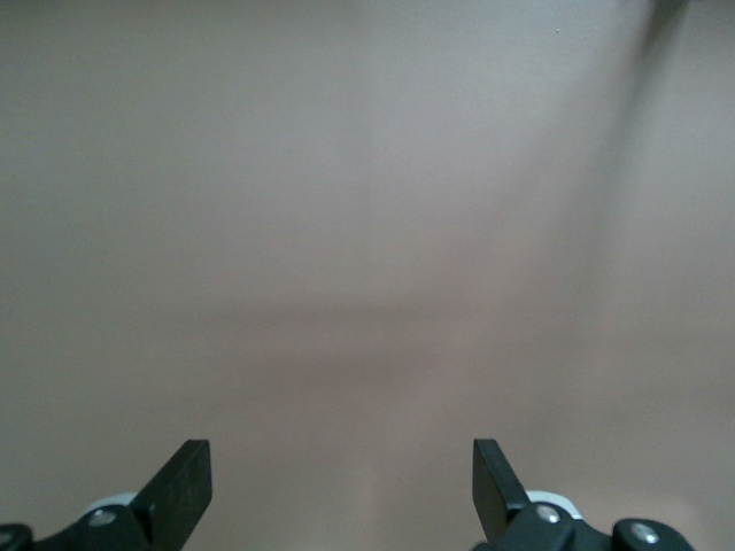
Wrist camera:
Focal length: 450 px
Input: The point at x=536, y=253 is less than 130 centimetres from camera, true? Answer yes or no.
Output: Yes.
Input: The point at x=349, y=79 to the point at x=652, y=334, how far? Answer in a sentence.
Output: As the crow flies, the point at x=349, y=79 to the point at x=652, y=334 is 57.3 centimetres.
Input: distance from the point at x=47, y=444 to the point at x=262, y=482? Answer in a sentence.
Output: The straight-line distance between the point at x=47, y=444 and the point at x=262, y=482 is 31.1 centimetres.
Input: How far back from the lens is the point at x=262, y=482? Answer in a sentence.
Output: The point at x=262, y=482 appears at a camera distance of 66.4 centimetres.
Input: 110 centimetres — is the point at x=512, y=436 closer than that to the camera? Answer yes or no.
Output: Yes.
